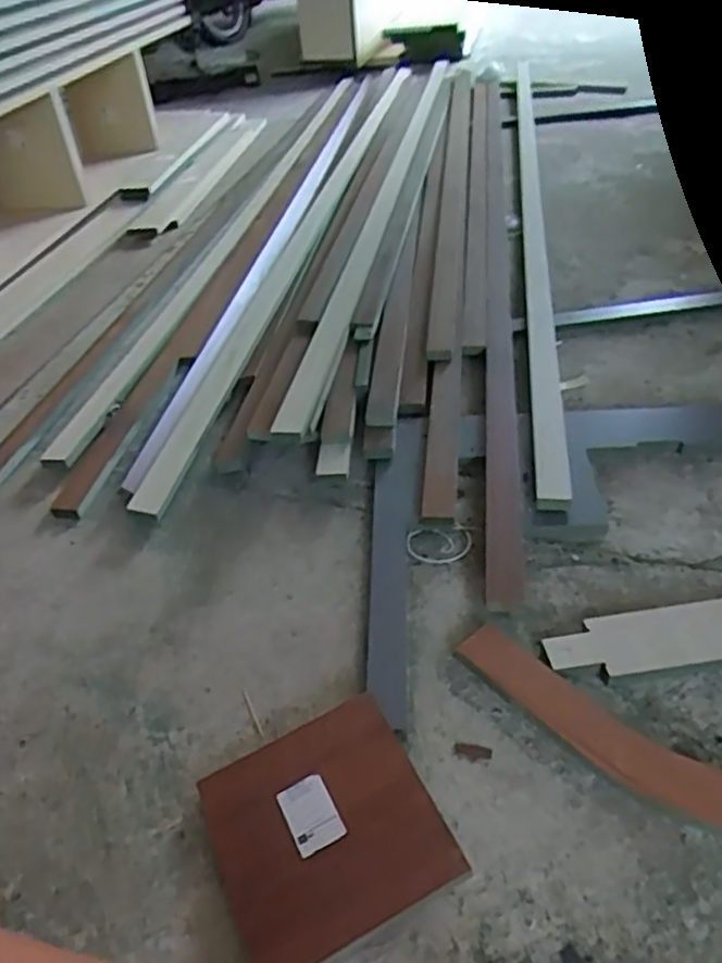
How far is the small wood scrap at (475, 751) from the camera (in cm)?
66.7
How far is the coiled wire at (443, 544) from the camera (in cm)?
86.6
